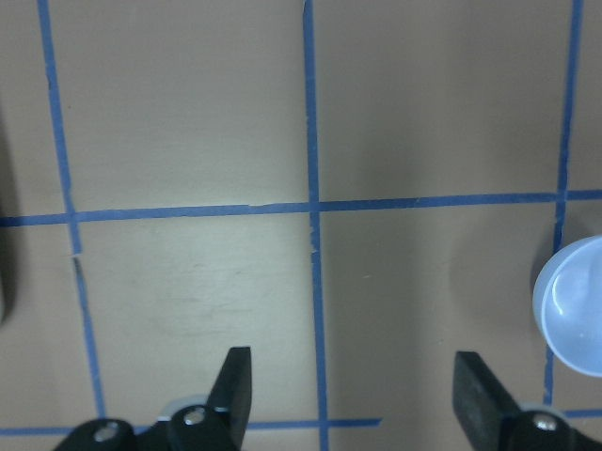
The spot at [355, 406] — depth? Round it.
47 centimeters
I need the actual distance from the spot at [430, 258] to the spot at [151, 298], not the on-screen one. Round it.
29 centimeters
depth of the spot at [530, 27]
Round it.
40 centimeters
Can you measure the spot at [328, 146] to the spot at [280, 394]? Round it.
27 centimeters
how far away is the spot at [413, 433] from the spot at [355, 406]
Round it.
7 centimeters
